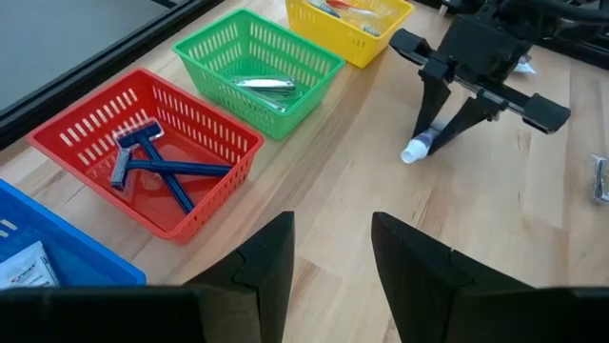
Query: How far does the white cap at (x=415, y=151) lie from the point of view of this shot? Measure in inches.
Result: 12.7 inches.
Query: The point at (x=308, y=282): less than 20 inches from camera?
Result: Yes.
Query: Are the camera and the point at (x=292, y=14) separated by more than 20 inches?
Result: No.
Query: Which is farther from the spot the photo was taken from, the red basket at (x=143, y=198) or the point at (x=321, y=144)?
Result: The point at (x=321, y=144).
Query: From the camera's point of view, is the point at (x=573, y=186) or the point at (x=20, y=34) farther away?
Result: The point at (x=20, y=34).
Query: If you measured from the camera, would the point at (x=267, y=202) or the point at (x=399, y=18) be closer?
Result: The point at (x=267, y=202).
Query: Estimate the real-world distance between the point at (x=292, y=14) and the red basket at (x=143, y=198). Measure in inches.
Result: 12.1 inches.
